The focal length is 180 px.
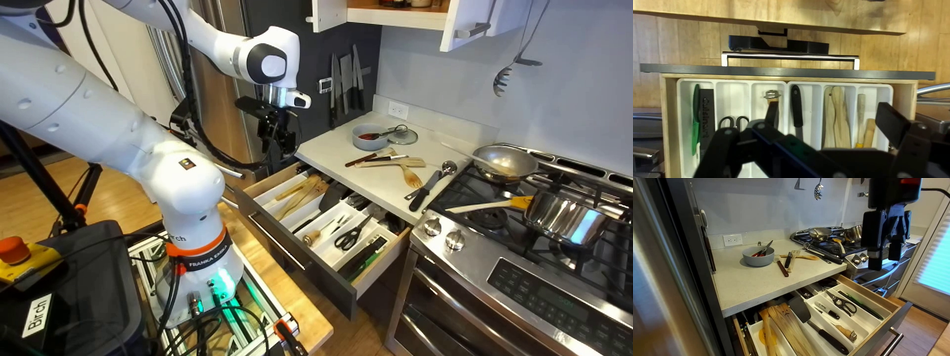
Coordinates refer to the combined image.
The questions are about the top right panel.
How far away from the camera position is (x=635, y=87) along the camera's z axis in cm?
130.8

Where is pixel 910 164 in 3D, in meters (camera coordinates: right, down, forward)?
(0.049, 0.031, 0.076)

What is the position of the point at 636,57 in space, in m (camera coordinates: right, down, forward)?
(-1.100, -0.224, 1.280)

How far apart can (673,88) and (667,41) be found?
1.04m

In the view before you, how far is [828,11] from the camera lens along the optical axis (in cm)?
37.0

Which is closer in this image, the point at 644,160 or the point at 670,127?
the point at 670,127

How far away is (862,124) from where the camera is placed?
522 mm

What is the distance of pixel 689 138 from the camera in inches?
19.42

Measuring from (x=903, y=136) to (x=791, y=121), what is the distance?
406mm

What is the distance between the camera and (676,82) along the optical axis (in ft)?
1.51

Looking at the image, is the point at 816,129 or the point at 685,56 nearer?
the point at 816,129

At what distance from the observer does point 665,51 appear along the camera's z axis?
1274mm

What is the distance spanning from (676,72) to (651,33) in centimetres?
117.1

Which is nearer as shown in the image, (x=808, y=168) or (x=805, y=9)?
(x=808, y=168)

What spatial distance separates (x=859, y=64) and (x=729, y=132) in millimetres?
398

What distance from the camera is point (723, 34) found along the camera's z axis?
4.116ft

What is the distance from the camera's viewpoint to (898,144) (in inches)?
5.09

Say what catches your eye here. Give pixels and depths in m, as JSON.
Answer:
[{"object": "whitish divider tray", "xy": [786, 85], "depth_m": 0.479}]
